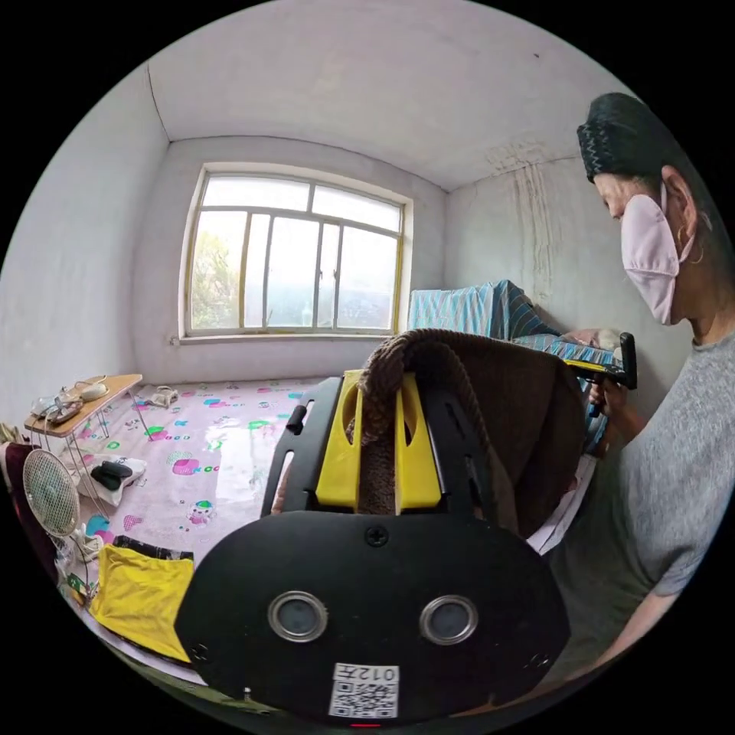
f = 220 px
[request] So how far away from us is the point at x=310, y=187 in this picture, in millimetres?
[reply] 1793 millimetres.
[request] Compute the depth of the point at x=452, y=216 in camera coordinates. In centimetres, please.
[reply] 233.0 centimetres.
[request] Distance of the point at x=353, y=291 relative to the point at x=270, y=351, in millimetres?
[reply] 1173 millimetres.
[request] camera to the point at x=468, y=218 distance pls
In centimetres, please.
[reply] 212.9 centimetres.
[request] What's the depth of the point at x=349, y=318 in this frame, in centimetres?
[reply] 254.9 centimetres.
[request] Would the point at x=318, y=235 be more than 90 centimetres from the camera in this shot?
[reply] Yes.
